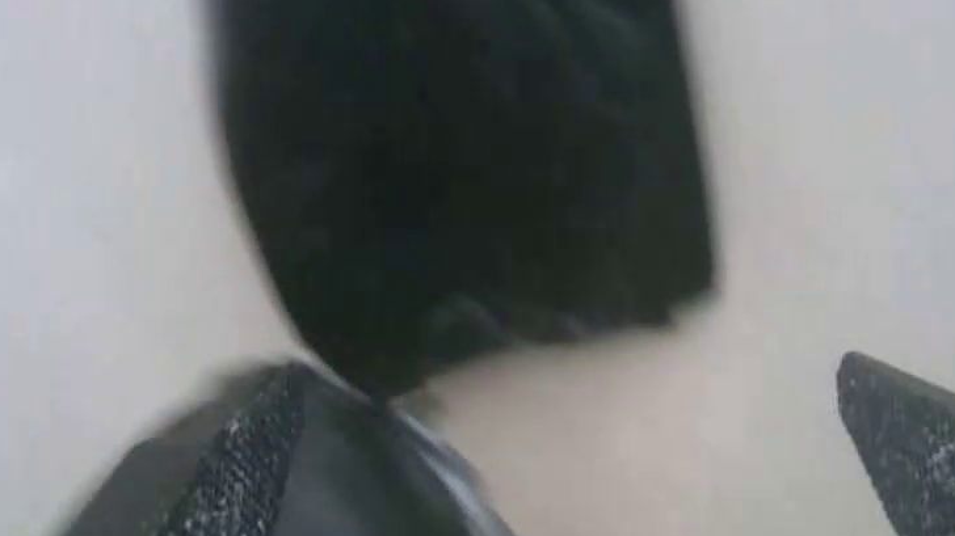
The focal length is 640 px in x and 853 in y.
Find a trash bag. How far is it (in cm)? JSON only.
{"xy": [457, 106], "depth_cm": 38.2}
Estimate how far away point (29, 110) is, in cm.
51.1
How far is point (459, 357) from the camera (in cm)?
46.8
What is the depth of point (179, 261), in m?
0.540
